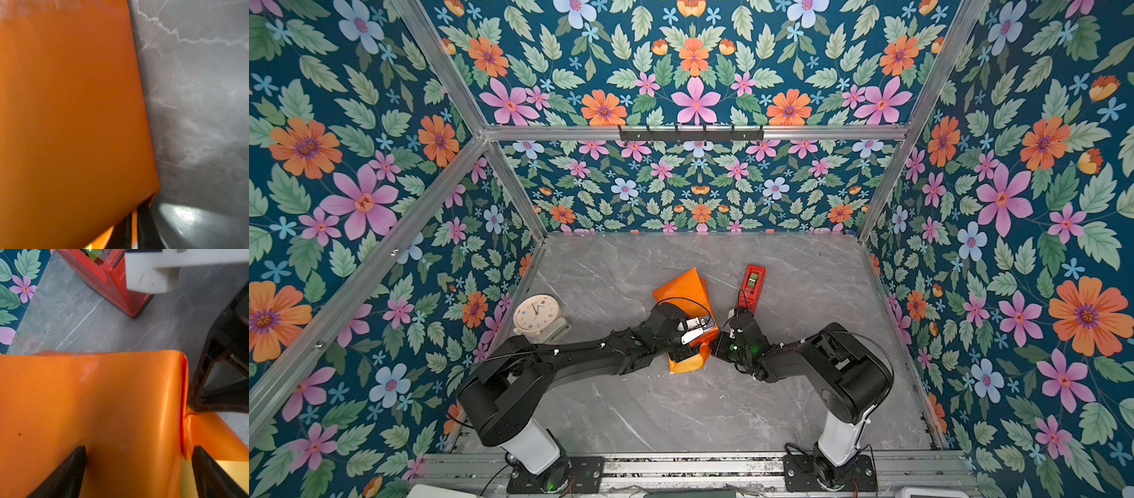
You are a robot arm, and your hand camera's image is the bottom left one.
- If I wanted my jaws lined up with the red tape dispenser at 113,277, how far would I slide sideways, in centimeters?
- 3.0 cm to the left.
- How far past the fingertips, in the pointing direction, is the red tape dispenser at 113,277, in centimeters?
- 11.0 cm.
